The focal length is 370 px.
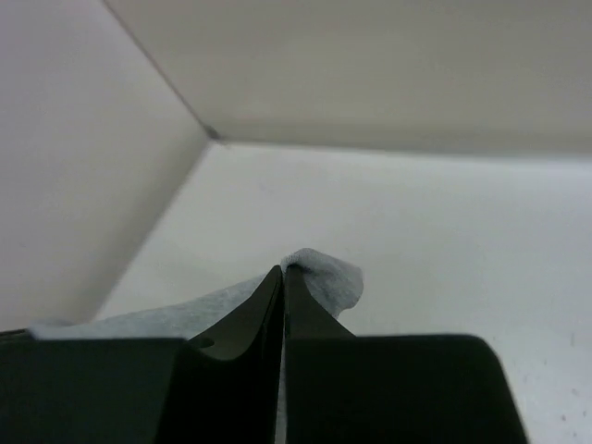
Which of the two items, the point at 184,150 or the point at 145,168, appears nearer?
the point at 145,168

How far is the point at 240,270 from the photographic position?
66.3 centimetres

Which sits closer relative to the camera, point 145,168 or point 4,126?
point 4,126

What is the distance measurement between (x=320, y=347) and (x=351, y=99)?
25.35 inches

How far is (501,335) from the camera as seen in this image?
437mm

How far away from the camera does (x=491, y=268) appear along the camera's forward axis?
48.5cm

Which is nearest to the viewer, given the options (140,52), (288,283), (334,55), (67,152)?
(288,283)

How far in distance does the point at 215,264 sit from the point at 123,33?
20.60 inches

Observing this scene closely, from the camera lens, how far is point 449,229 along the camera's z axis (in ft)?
1.776

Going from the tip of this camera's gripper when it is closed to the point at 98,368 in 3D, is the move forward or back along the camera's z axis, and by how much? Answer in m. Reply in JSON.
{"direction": "back", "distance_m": 0.117}

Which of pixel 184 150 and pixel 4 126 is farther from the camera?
pixel 184 150

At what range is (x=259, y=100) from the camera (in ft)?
2.461

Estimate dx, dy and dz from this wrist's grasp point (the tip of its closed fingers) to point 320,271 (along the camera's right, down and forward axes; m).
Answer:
(0.015, 0.000, 0.005)

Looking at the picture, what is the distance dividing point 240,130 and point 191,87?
14.9 centimetres

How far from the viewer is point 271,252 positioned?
0.658 metres

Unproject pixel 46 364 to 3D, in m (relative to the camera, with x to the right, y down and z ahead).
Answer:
(-0.023, 0.013, 0.033)

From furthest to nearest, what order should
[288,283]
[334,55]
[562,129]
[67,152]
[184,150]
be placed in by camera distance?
[184,150]
[67,152]
[334,55]
[562,129]
[288,283]

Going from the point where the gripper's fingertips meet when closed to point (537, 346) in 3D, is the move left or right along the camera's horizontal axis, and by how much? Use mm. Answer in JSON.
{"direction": "right", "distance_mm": 282}

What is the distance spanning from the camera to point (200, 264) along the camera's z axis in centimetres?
71.6

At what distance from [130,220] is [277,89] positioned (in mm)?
454

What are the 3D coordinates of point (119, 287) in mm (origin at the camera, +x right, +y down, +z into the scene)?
(-384, 134, 781)

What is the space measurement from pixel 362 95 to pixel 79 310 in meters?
0.724

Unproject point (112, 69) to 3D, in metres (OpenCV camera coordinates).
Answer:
(-0.385, -0.323, 0.748)

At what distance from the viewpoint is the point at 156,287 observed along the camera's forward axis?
73.2cm

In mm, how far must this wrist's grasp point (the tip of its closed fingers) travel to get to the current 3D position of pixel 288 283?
27

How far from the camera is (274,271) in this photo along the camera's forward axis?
0.139 meters

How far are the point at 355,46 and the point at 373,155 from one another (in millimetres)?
212
